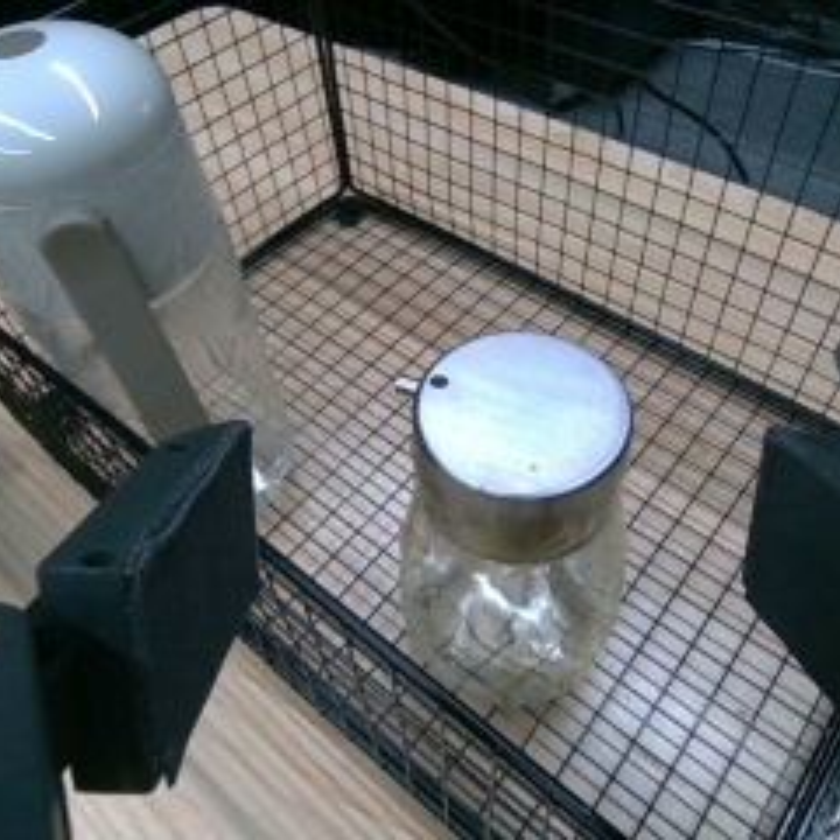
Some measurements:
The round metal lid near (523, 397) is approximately 4.6 centimetres in width.
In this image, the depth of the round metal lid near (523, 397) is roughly 17.6 centimetres.
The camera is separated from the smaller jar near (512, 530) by 16.7 centimetres.
